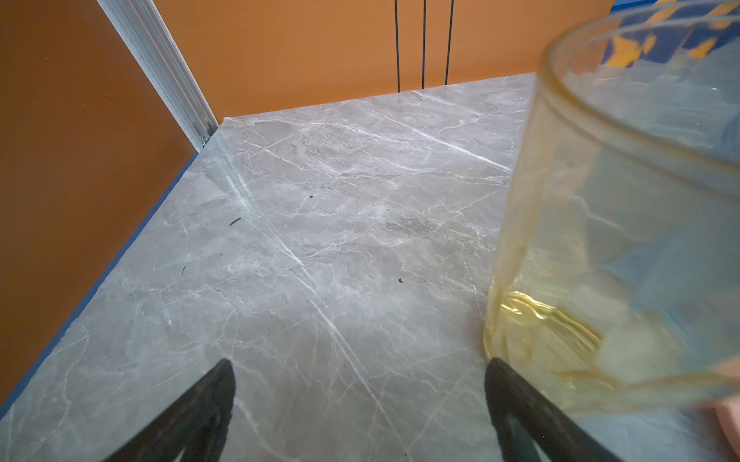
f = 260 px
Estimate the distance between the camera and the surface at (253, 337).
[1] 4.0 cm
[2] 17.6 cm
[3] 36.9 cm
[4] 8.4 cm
[2]

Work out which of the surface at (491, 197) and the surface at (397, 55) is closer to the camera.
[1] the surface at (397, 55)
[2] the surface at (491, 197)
[2]

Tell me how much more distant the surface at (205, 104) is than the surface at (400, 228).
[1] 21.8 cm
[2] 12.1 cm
[1]

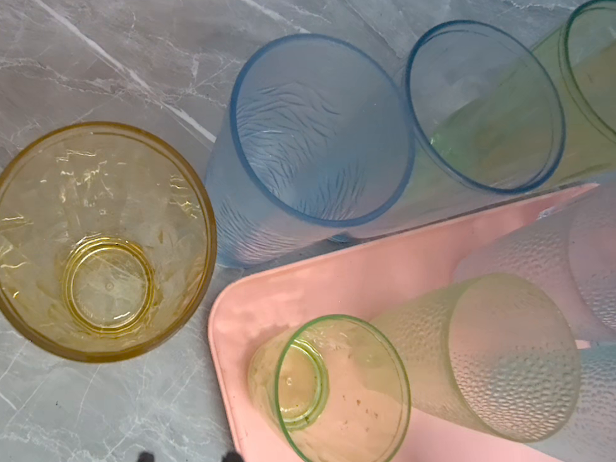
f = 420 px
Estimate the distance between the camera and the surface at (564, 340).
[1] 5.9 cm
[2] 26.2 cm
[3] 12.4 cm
[2]

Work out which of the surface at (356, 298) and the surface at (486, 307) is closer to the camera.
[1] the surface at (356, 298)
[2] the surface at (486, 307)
[2]

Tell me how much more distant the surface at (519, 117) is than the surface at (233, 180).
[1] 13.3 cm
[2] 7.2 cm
[2]

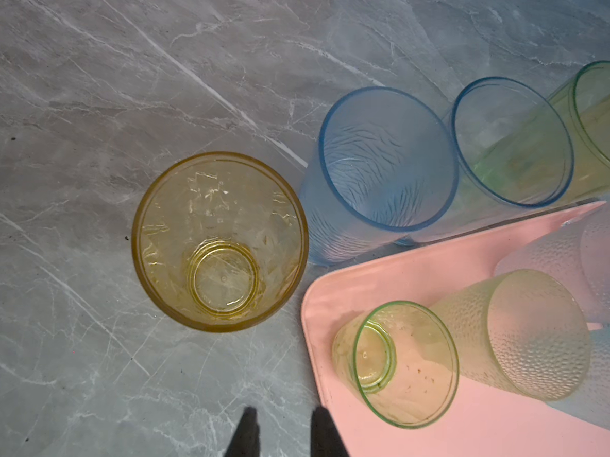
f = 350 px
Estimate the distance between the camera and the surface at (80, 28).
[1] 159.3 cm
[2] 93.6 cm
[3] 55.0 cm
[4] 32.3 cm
[4]

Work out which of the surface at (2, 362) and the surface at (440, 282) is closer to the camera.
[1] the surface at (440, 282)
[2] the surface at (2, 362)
[2]

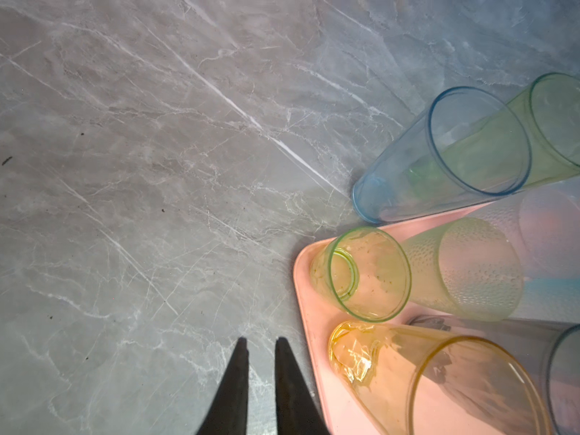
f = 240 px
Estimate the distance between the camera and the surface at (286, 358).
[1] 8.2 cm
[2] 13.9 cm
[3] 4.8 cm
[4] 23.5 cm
[1]

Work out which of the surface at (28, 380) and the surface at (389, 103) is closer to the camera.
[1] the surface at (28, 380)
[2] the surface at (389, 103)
[1]

